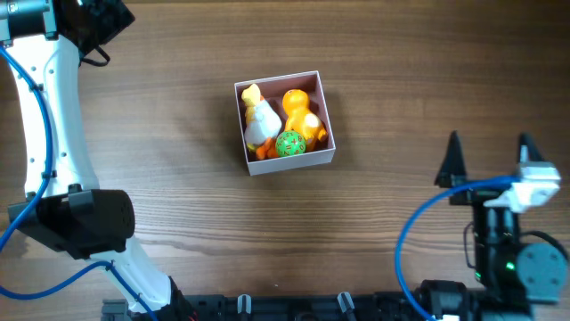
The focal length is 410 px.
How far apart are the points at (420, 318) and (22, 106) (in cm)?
70.1
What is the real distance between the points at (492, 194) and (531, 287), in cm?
12.6
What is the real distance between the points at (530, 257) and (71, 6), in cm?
60.2
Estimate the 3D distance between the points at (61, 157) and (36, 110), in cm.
5.8
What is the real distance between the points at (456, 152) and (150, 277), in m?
0.489
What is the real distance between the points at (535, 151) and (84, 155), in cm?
57.9
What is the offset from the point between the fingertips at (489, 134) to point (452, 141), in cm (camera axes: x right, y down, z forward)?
-5.4, 1.0, -0.4
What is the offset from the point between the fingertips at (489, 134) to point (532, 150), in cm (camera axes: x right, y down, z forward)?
4.7, 2.3, -2.3
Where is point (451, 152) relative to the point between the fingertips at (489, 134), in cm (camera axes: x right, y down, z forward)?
-5.4, 2.7, 0.2
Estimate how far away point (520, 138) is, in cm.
58.3
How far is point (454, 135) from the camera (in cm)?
57.0
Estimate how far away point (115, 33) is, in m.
0.640
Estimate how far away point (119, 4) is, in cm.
64.5
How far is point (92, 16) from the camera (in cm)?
59.4
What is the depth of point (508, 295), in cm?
48.1
